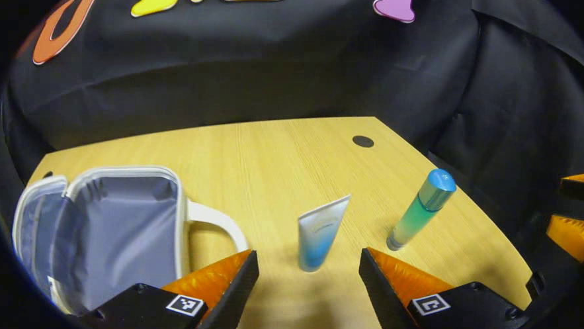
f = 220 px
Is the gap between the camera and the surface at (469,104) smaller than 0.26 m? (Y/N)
N
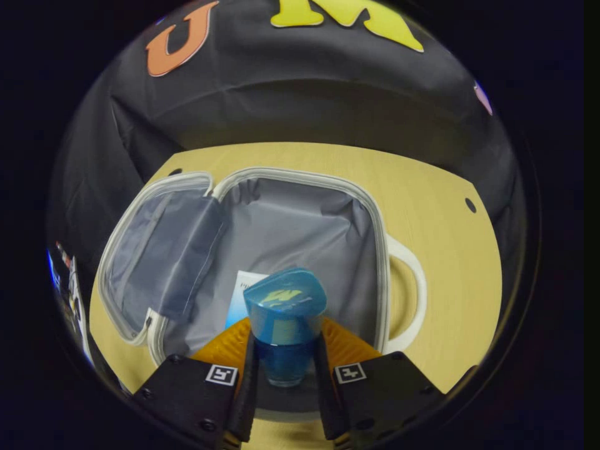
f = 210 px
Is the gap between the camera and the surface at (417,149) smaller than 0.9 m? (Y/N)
Y
